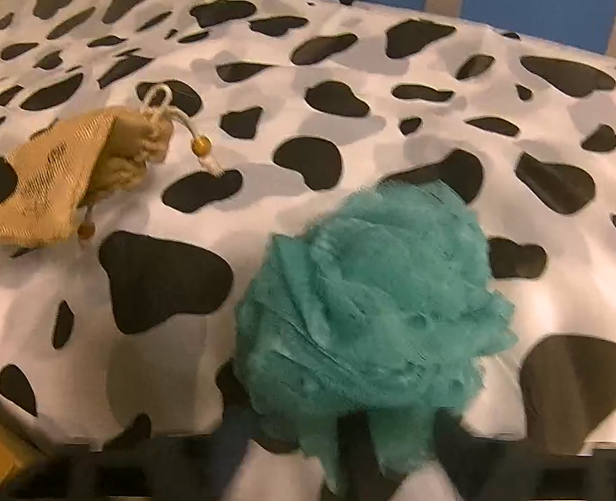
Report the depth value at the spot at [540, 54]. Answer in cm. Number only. 44.7
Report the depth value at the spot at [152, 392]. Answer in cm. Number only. 24.5
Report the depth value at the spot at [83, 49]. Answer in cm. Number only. 57.5
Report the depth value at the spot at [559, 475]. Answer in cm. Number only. 6.7
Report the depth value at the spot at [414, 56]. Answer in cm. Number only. 48.0
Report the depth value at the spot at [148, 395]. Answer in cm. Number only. 24.5
